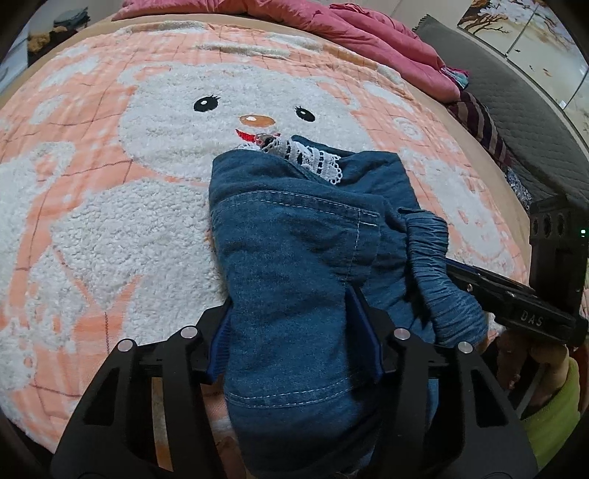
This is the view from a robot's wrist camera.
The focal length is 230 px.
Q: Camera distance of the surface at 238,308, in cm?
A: Close to 9.1 centimetres.
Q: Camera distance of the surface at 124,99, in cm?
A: Close to 15.9 centimetres.
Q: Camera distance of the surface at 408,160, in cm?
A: Close to 27.1 centimetres.
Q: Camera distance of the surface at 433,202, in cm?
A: Close to 24.0 centimetres.
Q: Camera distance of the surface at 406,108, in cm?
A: Close to 41.3 centimetres.
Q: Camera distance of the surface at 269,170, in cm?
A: Close to 12.0 centimetres.
